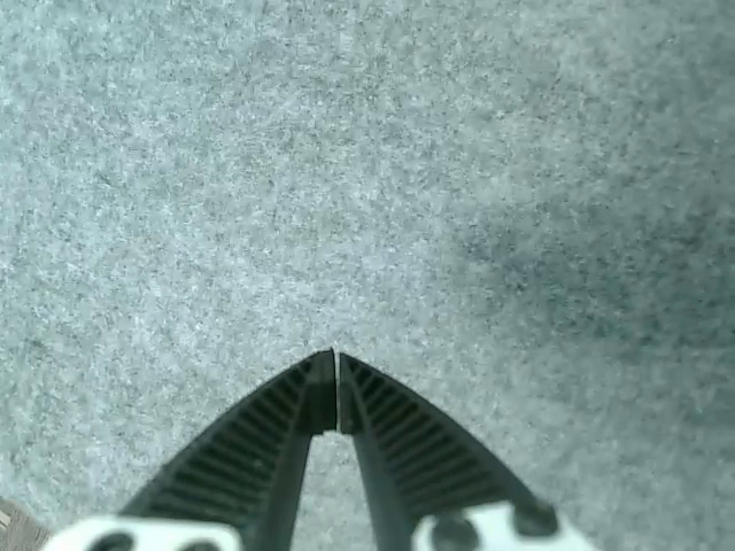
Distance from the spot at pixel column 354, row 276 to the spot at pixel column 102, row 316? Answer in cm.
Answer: 11.3
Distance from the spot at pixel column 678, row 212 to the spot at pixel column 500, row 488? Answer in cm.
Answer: 13.2
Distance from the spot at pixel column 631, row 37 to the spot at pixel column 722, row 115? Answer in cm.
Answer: 3.9
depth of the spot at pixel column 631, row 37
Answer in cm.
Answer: 17.1
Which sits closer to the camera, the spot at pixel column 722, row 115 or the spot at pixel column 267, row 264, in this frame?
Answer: spot at pixel column 722, row 115
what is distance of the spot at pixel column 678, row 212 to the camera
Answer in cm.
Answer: 17.2
